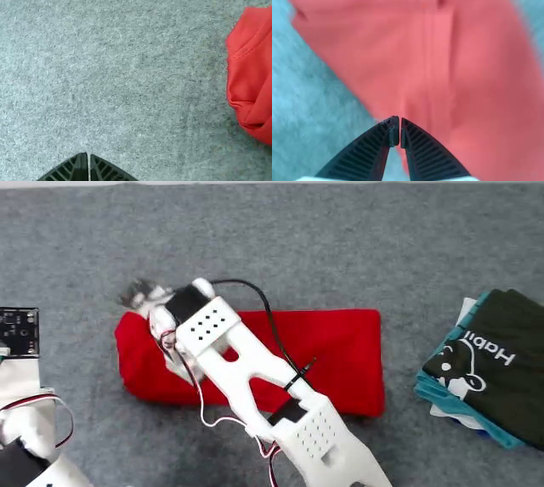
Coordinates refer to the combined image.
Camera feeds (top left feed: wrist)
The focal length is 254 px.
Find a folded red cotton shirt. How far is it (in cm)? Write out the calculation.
Pixel: (255, 87)
Edges: (254, 7), (254, 137)
Size in pixels = 137 - 7 = 130 px
True size: about 10.5 cm
Distance from the camera = focal length * true size / size in pixels = 254 * 10.5 / 130 = 20.5 cm
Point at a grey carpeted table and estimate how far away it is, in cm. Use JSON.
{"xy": [91, 65], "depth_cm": 31.1}
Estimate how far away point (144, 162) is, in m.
0.259
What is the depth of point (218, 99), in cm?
24.3
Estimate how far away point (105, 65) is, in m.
0.303
